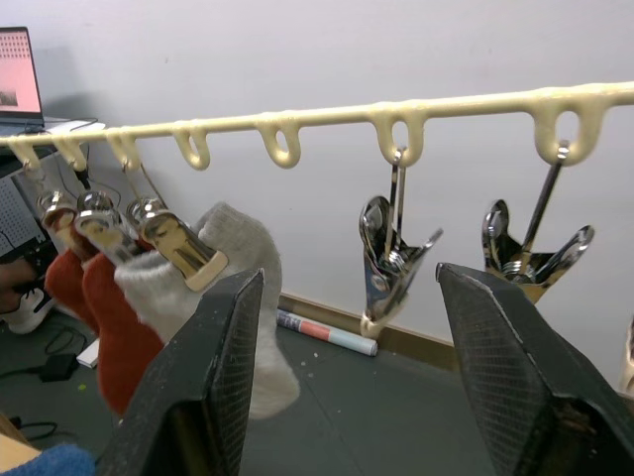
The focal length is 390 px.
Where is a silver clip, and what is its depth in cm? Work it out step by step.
Position in the image: (159, 227)
Edge pixels: (160, 253), (188, 226)
Apparent size = √((188 - 160)² + (253 - 226)²) = 39 px
Real size ≈ 1.8 cm
Depth = focal length × real size / apparent size = 390 × 1.8 / 39 = 18.0 cm
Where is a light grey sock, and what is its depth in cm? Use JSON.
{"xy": [157, 293], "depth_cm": 19.1}
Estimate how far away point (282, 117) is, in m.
0.132
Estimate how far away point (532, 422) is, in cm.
6.3
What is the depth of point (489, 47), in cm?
65.8
